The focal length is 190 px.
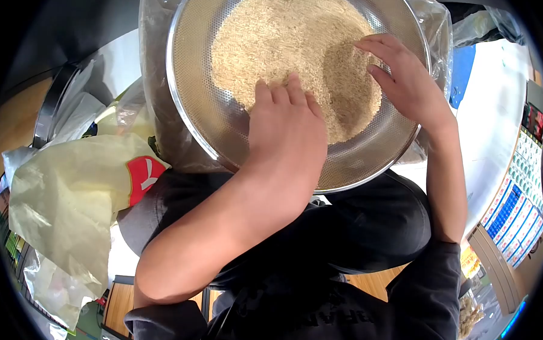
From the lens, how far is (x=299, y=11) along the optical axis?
20.2 centimetres

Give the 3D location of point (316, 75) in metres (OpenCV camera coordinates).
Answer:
(0.070, -0.146, 0.255)

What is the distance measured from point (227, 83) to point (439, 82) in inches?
15.40

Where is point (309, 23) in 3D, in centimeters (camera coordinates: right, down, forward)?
(5.5, -21.8, 20.7)

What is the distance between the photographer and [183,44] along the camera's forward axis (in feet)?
0.544

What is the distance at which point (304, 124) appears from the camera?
6.60 inches

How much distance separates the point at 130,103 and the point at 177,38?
0.862ft

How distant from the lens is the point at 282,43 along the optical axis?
225 millimetres

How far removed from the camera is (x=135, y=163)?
16.7cm

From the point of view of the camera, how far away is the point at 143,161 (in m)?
0.181

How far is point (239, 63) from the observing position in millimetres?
236

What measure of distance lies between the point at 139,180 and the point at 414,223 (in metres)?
0.350

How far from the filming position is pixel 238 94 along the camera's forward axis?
0.265 m

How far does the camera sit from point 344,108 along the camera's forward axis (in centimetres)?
27.7

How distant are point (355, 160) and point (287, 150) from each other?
15.6cm

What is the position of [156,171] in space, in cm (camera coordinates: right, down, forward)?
(-14.3, 0.2, 20.0)
